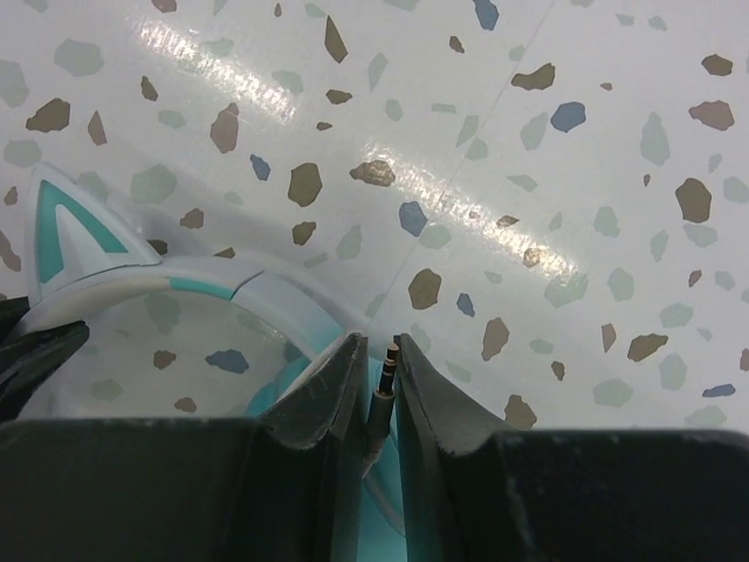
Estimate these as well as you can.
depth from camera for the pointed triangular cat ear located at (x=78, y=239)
Roughly 6.2 in.
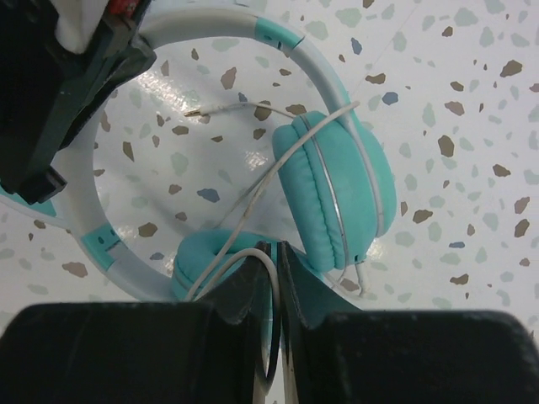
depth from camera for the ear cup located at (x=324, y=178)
Roughly 6.6 in.
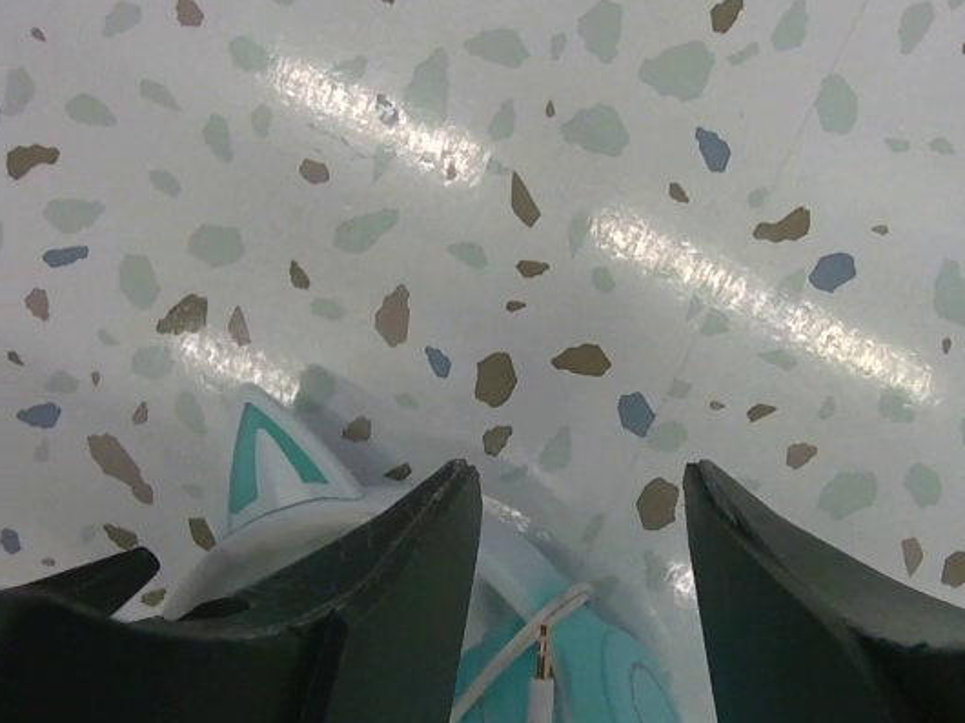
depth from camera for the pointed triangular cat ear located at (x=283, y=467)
Roughly 8.8 in.
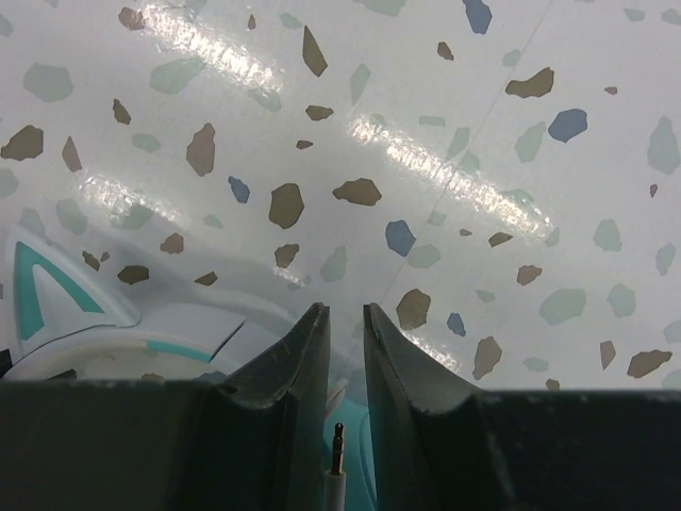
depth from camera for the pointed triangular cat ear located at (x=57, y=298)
Roughly 5.6 in.
